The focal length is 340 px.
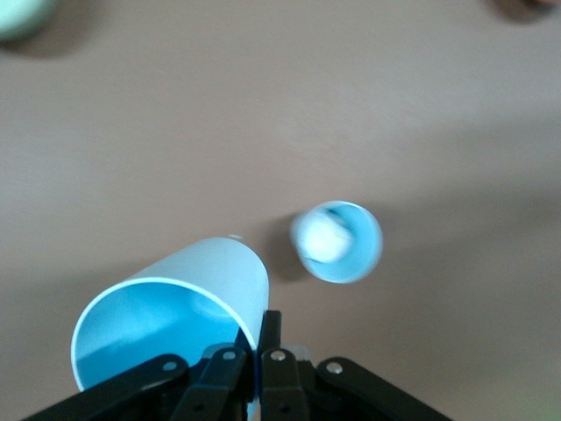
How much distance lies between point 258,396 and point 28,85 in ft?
1.208

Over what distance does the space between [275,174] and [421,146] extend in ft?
0.599

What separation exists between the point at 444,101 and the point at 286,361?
40.3 centimetres

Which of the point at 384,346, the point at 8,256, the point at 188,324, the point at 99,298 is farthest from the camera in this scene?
the point at 384,346

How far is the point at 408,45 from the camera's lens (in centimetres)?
39.9

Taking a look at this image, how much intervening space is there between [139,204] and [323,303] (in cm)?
23.5

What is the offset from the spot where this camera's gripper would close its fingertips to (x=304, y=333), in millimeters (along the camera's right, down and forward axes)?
(36, 79, 237)

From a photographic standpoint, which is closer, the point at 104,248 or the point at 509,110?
the point at 104,248

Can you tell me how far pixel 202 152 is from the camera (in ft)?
1.198

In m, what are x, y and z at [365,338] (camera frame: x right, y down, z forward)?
(0.100, 0.152, 0.416)

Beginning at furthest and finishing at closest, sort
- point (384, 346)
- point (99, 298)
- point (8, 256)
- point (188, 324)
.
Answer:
point (384, 346), point (8, 256), point (188, 324), point (99, 298)

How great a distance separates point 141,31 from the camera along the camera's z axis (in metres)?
0.345

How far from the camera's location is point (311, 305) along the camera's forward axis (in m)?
0.400

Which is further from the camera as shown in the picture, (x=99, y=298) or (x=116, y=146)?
(x=116, y=146)

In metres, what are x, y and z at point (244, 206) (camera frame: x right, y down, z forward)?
(-0.042, -0.009, 0.378)

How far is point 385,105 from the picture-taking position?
0.399 meters

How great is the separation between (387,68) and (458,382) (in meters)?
0.412

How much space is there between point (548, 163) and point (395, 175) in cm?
22.1

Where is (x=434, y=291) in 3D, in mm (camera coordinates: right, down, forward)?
(192, 98, 429)

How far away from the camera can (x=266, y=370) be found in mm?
109

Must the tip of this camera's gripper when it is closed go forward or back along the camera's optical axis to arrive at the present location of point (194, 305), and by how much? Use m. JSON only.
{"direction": "forward", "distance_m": 0.045}

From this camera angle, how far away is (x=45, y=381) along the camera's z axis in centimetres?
35.4

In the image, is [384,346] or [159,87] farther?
[384,346]

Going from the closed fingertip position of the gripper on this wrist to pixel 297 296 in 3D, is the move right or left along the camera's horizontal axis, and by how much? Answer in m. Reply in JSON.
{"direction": "right", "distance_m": 0.027}

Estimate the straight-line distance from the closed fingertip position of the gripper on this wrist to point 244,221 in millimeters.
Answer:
224

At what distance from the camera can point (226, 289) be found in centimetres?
13.4

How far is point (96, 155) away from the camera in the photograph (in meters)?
0.347
